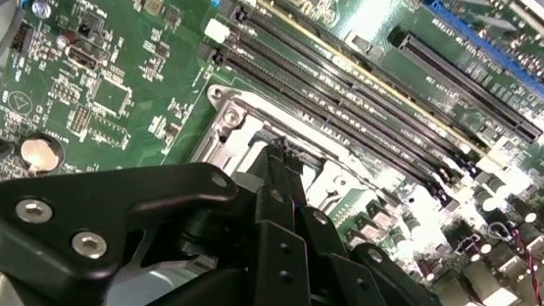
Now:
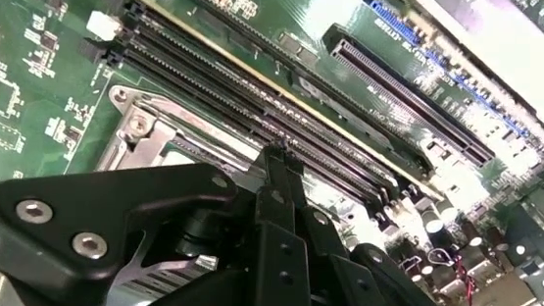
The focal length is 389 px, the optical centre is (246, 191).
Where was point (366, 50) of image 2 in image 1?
[427, 44]
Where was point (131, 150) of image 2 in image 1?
[223, 142]
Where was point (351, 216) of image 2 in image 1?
[412, 199]
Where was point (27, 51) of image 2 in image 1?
[144, 59]
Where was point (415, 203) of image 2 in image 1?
[473, 179]
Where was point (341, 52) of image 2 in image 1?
[407, 46]
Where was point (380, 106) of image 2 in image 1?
[437, 94]
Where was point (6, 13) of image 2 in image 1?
[131, 28]
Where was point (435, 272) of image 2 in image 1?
[493, 252]
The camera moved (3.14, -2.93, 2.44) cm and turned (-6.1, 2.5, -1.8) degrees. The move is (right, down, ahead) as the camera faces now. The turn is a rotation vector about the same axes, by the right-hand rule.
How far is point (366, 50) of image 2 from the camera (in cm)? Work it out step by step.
In image 1: (427, 44)
Lens distortion: small
Corrected for the turn = (427, 44) rotated by (6.1, -2.5, 1.8) degrees = (420, 4)
Shift in x = 420 - 366 = 54 px
Pixels from centre = 420 - 246 = 174 px
Depth = (focal length * move right - pixels from centre * move ahead) / shift = (389 * 3.14 - 174 * 2.44) / 54 = (1221.46 - 424.56) / 54 = 796.9 / 54 = 14.8 cm
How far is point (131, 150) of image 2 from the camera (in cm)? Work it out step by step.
In image 1: (223, 142)
Lens distortion: small
Corrected for the turn = (223, 142) rotated by (6.1, -2.5, 1.8) degrees = (208, 98)
Shift in x = 208 - 131 = 77 px
Pixels from centre = 208 - 246 = -38 px
Depth = (focal length * move right - pixels from centre * move ahead) / shift = (389 * 3.14 - (-38) * 2.44) / 77 = (1221.46 - (-92.72)) / 77 = 1314.18 / 77 = 17.1 cm
